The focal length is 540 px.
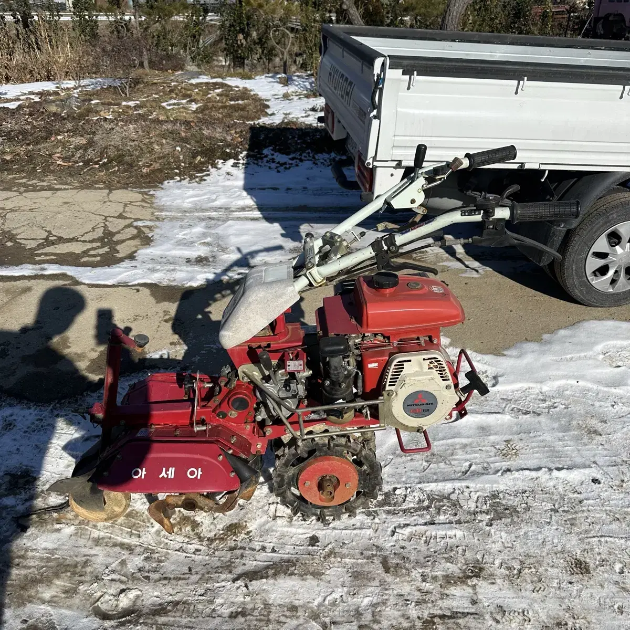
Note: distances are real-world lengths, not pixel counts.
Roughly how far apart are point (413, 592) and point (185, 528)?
49.3 inches

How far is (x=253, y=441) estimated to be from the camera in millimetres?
2939

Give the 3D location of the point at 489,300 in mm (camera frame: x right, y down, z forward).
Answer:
(1604, -133, 4953)

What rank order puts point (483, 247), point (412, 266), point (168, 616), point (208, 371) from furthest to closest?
point (483, 247) → point (208, 371) → point (412, 266) → point (168, 616)

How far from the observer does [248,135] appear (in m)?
9.16

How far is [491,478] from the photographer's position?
3215mm

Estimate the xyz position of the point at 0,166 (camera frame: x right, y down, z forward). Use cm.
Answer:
(-470, -222, 805)

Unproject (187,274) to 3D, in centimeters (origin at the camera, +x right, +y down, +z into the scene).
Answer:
(-126, -40, 532)

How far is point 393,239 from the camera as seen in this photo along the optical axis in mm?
2668

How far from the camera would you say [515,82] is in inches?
157

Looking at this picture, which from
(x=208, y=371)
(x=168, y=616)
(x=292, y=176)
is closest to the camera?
(x=168, y=616)

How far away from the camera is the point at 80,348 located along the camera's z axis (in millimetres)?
4297

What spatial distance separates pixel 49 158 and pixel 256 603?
7.78 metres

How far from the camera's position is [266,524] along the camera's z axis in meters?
2.98

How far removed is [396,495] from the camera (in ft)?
10.2

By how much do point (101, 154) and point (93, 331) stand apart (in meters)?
4.78

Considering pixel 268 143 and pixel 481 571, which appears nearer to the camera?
pixel 481 571

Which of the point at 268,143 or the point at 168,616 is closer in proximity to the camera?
the point at 168,616

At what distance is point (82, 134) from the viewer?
880 cm

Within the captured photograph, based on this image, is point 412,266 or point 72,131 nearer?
point 412,266

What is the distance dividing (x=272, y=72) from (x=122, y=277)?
11.0 metres

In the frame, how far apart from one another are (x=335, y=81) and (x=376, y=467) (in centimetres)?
408

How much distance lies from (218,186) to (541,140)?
466 centimetres
